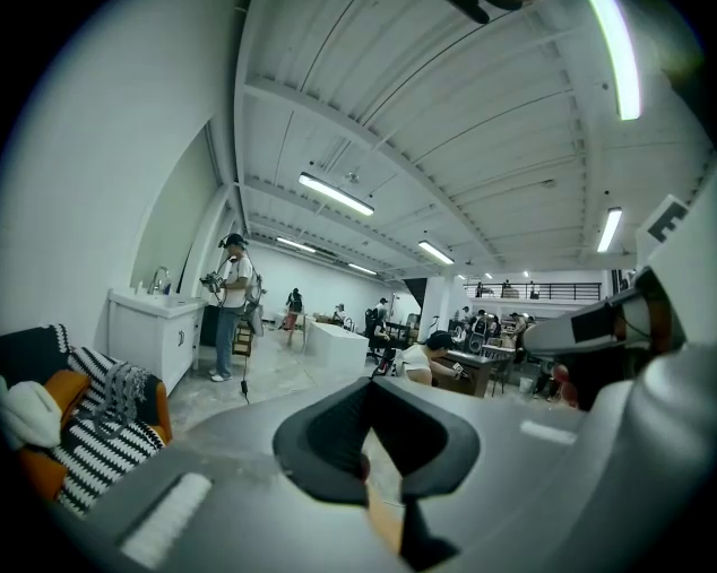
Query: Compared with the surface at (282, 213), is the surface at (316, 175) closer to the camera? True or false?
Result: True.
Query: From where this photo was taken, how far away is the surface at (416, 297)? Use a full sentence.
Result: In this image, the depth of the surface at (416, 297) is roughly 4.91 m.
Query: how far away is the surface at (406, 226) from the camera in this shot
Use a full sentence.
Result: Looking through the camera, the surface at (406, 226) is about 3.30 m away.
